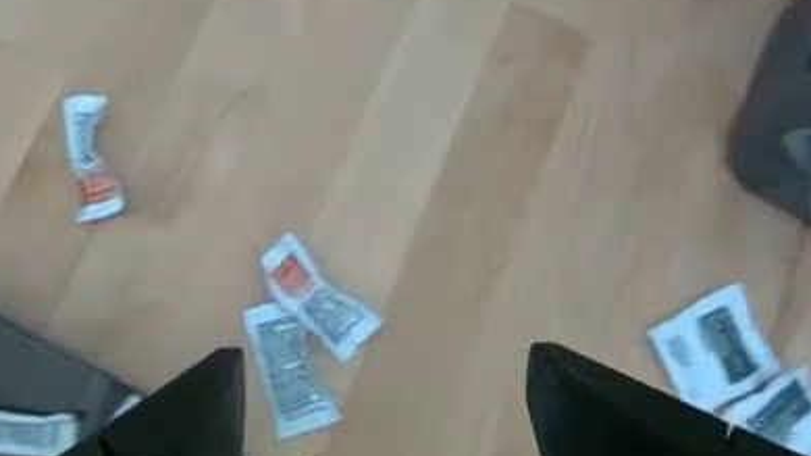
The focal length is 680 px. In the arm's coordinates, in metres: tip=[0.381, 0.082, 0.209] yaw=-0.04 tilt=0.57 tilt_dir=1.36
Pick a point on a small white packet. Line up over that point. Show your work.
Small white packet: at (329, 313)
Going straight down, the gripper lands at: (295, 385)
Offset right in the picture: about 0.016 m
Offset up in the picture: about 0.034 m
Picture right, in the arm's axes = (cos(yaw), sin(yaw)) = (cos(-0.04), sin(-0.04)) = (0.999, -0.040)
Picture up, in the arm's axes = (-sin(yaw), cos(yaw)) = (0.040, 0.999)
Move = offset right * picture right + offset up * picture up = 0.016 * (0.999, -0.040) + 0.034 * (0.040, 0.999) = (0.017, 0.033) m
Goal = tip + move = (0.381, 0.082) + (0.017, 0.033) = (0.398, 0.115) m
Length of the move = sqrt(0.017^2 + 0.033^2) = 0.037 m
Lined up before moving (within 0.02 m)? 0.037 >= 0.02, so no
